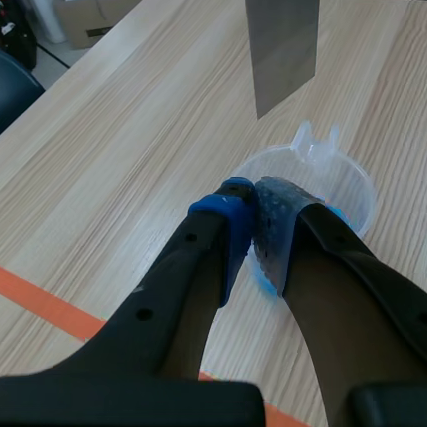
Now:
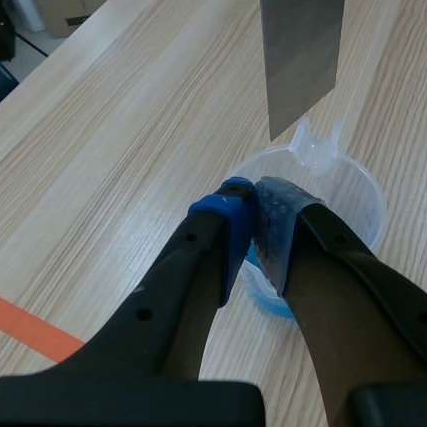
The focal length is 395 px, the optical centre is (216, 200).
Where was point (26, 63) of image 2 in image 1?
[47, 73]
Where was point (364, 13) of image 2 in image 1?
[368, 26]
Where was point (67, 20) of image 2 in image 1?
[87, 31]
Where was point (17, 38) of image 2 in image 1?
[39, 49]
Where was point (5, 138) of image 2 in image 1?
[33, 140]
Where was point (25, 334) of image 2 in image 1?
[51, 314]
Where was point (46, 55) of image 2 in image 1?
[67, 65]
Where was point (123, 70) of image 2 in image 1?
[141, 78]
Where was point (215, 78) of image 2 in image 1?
[227, 86]
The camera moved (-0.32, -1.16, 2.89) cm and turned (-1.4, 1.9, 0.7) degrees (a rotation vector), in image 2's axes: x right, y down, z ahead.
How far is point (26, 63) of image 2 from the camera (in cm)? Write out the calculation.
In image 1: (47, 73)
Lens distortion: small
Corrected for the turn = (47, 73) rotated by (1.4, -1.9, -0.7) degrees = (28, 62)
Disparity in x = 28 - 26 = 2 px, too small to triangulate
Depth by eye: about 179.1 cm
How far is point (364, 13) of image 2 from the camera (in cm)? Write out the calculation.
In image 1: (368, 26)
Lens distortion: small
Corrected for the turn = (368, 26) rotated by (1.4, -1.9, -0.7) degrees = (353, 15)
Disparity in x = 353 - 364 = -11 px
Pixels from centre = 353 - 216 = 137 px
Depth = (focal length * move right - pixels from centre * move ahead) / disparity = (395 * (-0.32) - 137 * 2.89) / (-11) = (-126.4 - 395.93) / (-11) = -522.33 / (-11) = 47.5 cm
